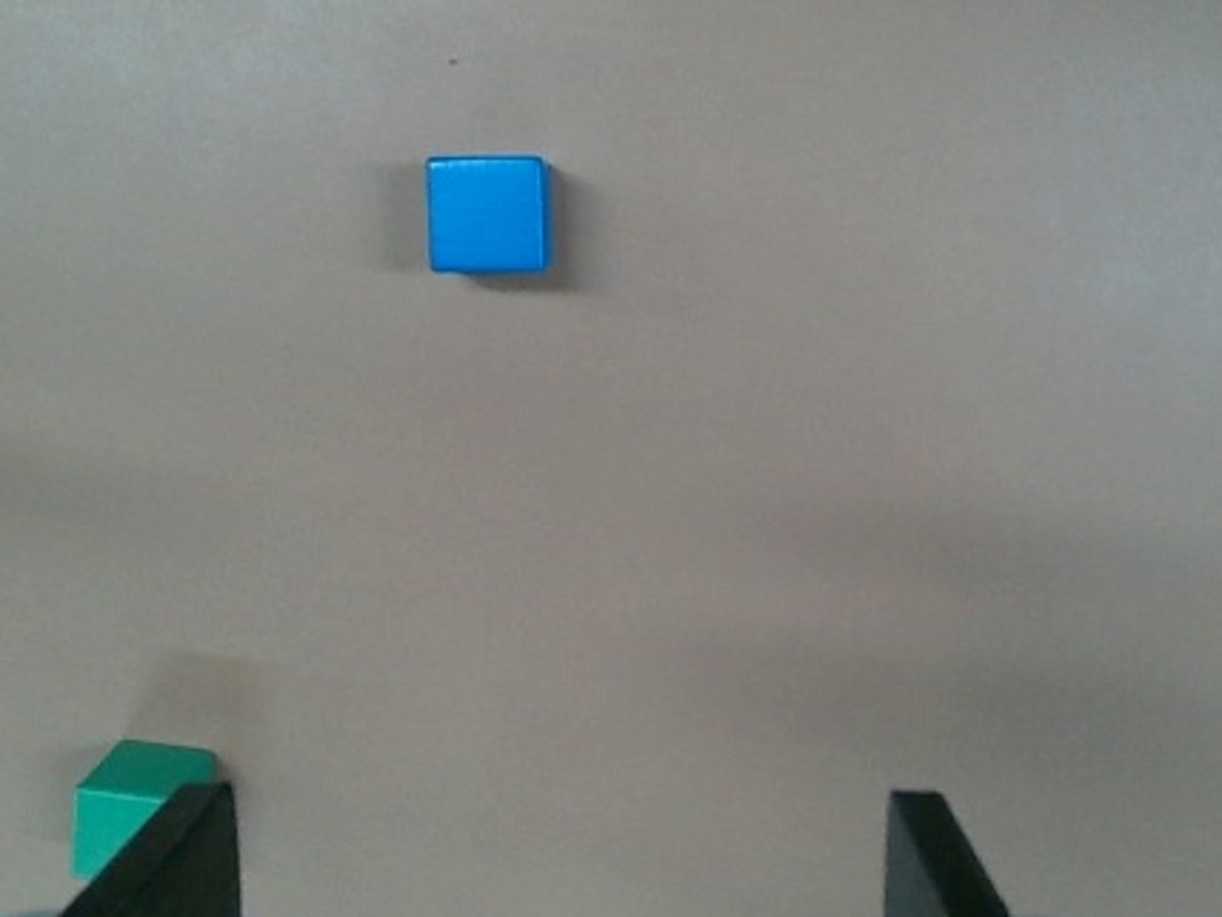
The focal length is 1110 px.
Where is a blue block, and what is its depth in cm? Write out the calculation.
Pixel: (489, 204)
Opposite edges: (429, 215), (546, 215)
Apparent size = 546 - 429 = 117 px
Physical size ~ 5.0 cm
Distance from the camera = focal length * physical size / apparent size = 1110 * 5.0 / 117 = 47.4 cm
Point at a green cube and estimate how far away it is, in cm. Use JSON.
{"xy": [129, 784], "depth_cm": 54.1}
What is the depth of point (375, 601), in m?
0.560
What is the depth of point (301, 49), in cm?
50.9
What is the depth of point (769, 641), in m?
0.567
